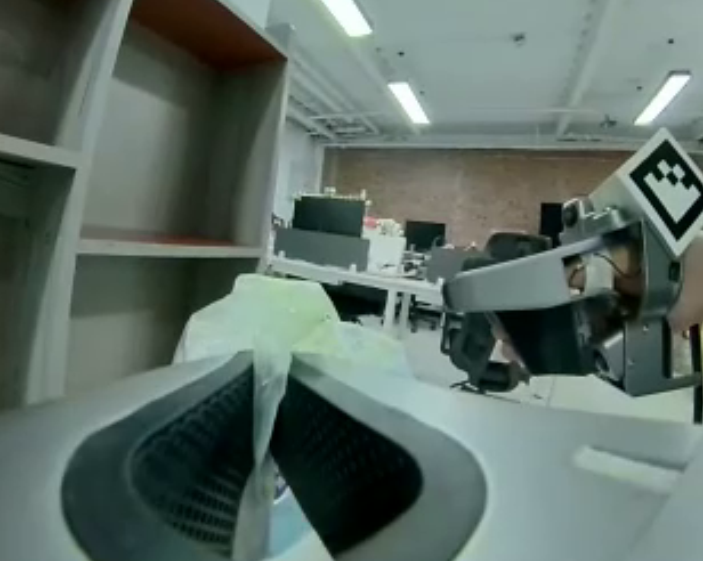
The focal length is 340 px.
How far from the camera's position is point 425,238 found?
4799mm

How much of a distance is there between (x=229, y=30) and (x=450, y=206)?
16.004ft

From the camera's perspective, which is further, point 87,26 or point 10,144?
point 87,26

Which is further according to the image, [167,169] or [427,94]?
[427,94]

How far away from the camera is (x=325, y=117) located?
429.0cm

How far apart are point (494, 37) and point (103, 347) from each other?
3.516 m

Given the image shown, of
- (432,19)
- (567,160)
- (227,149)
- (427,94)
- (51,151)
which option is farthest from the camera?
(567,160)

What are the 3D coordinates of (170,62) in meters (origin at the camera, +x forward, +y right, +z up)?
(0.352, -0.236, 0.288)

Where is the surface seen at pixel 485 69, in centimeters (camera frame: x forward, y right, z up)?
(317.1, 150.8, 208.5)

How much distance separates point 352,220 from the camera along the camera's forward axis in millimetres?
2601

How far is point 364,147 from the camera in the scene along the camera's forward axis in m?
5.067

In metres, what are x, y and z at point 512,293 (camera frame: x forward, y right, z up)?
(0.231, 0.105, -0.011)

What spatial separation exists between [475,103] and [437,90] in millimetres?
602

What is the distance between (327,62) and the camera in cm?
325.3

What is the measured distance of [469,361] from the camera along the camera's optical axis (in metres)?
1.956

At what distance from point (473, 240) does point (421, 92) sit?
2134 millimetres

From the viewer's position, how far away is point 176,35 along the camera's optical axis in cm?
32.5

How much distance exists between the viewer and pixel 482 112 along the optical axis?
4088 millimetres

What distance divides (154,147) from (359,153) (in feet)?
16.682

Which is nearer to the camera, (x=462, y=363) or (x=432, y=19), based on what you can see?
(x=462, y=363)

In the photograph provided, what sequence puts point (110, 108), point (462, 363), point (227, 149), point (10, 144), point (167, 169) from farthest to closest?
point (462, 363) → point (227, 149) → point (167, 169) → point (110, 108) → point (10, 144)

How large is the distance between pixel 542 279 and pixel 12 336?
18.05 inches

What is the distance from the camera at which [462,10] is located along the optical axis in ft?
7.346
